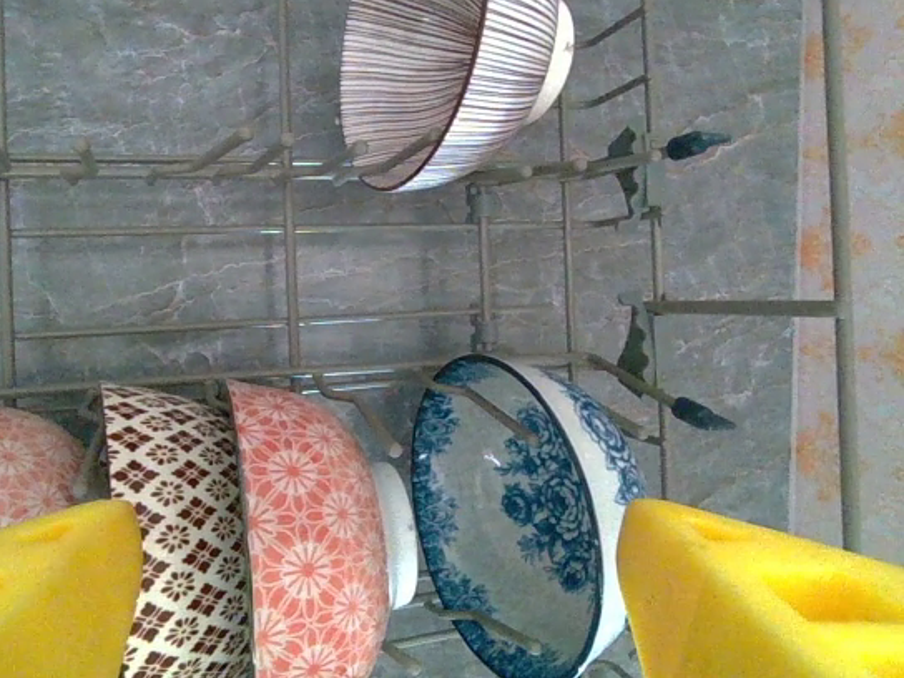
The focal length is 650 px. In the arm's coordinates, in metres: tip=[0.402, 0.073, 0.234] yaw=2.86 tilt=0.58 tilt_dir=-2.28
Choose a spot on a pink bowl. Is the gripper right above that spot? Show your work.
Pink bowl: at (314, 529)
Spot straight below the gripper: (291, 428)
Gap right in the image: about 0.004 m
Gap up in the image: about -0.025 m
Image right, in the arm's axes = (cos(yaw), sin(yaw)) = (cos(2.86), sin(2.86)) = (-0.961, 0.278)
Image up, in the arm's axes = (-sin(yaw), cos(yaw)) = (-0.278, -0.961)
Move = gap right * image right + gap up * image up = 0.004 * (-0.961, 0.278) + (-0.025) * (-0.278, -0.961) = (0.003, 0.025) m
New position = tip + move = (0.402, 0.073) + (0.003, 0.025) = (0.405, 0.098) m
Length of the move = sqrt(0.003^2 + 0.025^2) = 0.025 m
Lined up (within 0.02 m)? 0.025 >= 0.02, so no
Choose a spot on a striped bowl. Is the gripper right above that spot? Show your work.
Striped bowl: at (451, 19)
Spot straight below the gripper: (291, 428)
Gap right in the image: about 0.072 m
Gap up in the image: about 0.158 m
Image right, in the arm's axes = (cos(yaw), sin(yaw)) = (cos(2.86), sin(2.86)) = (-0.961, 0.278)
Image up, in the arm's axes = (-sin(yaw), cos(yaw)) = (-0.278, -0.961)
Move = gap right * image right + gap up * image up = 0.072 * (-0.961, 0.278) + 0.158 * (-0.278, -0.961) = (-0.113, -0.132) m
New position = tip + move = (0.402, 0.073) + (-0.113, -0.132) = (0.289, -0.059) m
Length of the move = sqrt((-0.113)^2 + (-0.132)^2) = 0.174 m
Lined up (within 0.02 m)? 0.174 >= 0.02, so no
